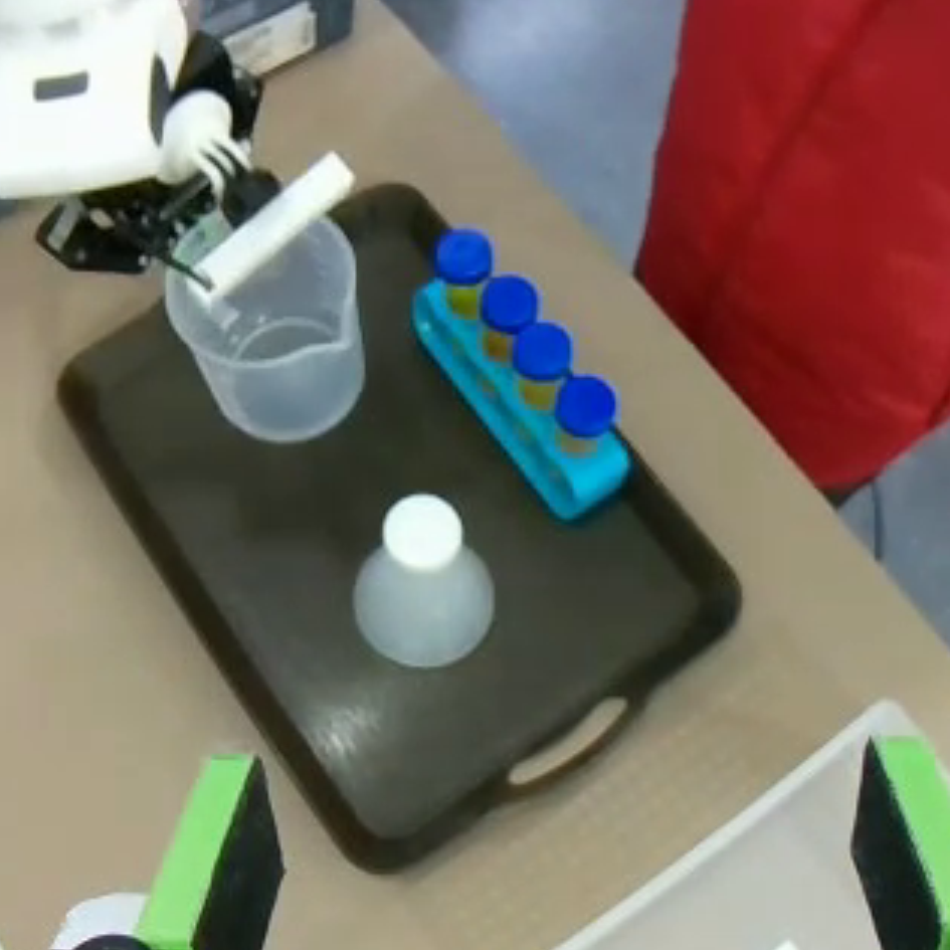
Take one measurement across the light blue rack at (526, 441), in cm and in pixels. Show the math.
True size ≈ 17.6 cm
Edges: (426, 283), (605, 499)
Size in pixels = sqrt((605 - 426)^2 + (499 - 283)^2) = 281 px
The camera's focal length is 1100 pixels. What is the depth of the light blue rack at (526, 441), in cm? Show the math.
Distance from the camera = focal length * true size / size in pixels = 1100 * 17.6 / 281 = 68.9 cm
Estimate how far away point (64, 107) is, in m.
0.35
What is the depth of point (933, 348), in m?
0.67
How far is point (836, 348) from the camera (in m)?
0.72
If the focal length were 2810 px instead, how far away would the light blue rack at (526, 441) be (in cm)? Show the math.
Distance from the camera = focal length * true size / size in pixels = 2810 * 17.6 / 281 = 176.0 cm
